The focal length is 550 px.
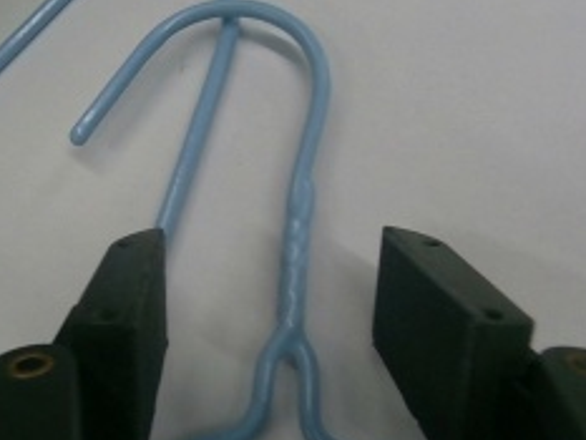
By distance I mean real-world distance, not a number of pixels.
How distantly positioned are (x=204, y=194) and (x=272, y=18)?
1.92 inches

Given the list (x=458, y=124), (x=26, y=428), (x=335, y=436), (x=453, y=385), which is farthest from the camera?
(x=458, y=124)

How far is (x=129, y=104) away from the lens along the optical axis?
5.38 inches

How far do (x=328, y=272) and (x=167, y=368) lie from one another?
0.040 metres

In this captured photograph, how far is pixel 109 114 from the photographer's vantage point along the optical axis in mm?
136

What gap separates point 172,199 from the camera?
0.410 ft

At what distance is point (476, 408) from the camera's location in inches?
2.90

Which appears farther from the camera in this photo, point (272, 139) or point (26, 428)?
point (272, 139)

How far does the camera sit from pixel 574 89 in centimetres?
13.1

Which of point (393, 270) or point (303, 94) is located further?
point (303, 94)

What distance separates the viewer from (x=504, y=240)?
0.120 m

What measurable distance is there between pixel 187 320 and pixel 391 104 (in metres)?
0.068

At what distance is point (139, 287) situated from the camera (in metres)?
0.076

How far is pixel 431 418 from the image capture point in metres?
0.080

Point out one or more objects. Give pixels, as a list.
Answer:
- blue hanger (298, 262)

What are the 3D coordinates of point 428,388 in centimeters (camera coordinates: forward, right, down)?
(8.1, 1.9, 2.4)

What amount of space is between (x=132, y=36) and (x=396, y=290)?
101 millimetres

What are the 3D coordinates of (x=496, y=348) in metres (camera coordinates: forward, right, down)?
(0.072, 0.025, 0.016)
